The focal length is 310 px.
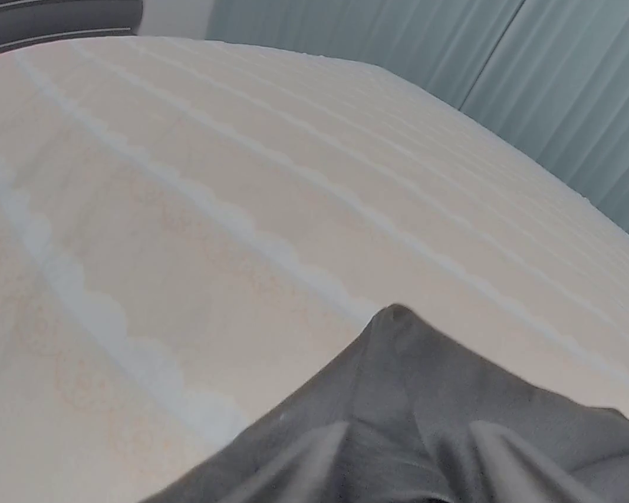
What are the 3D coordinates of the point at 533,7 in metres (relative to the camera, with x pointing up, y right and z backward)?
(1.026, 0.779, -0.830)

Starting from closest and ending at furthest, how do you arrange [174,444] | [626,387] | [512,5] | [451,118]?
[174,444], [626,387], [451,118], [512,5]

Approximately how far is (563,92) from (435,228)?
1.293 metres

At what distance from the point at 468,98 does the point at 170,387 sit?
4.767 feet

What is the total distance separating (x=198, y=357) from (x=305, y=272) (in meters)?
0.063

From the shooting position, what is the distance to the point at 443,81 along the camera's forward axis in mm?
1182

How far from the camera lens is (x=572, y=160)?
0.983 meters

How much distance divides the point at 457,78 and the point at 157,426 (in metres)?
1.480

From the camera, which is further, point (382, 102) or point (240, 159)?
point (382, 102)

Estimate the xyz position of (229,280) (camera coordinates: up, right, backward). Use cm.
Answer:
(-1.2, -3.7, -13.5)

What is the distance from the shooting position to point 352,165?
258 mm

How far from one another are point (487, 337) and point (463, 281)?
4.3 centimetres

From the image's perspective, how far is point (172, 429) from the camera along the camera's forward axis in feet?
0.278

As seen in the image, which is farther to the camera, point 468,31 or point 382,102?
point 468,31

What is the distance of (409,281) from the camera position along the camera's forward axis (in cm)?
16.6

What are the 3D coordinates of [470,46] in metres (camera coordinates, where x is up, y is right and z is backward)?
(0.900, 0.596, -1.052)

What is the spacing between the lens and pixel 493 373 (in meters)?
0.103

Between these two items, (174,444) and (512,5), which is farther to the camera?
(512,5)

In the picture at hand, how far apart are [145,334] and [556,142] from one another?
4.839 ft

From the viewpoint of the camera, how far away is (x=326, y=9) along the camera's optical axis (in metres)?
1.354

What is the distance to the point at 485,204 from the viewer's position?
303 millimetres

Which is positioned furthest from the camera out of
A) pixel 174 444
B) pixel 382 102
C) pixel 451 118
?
pixel 451 118

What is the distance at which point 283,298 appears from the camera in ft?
0.443
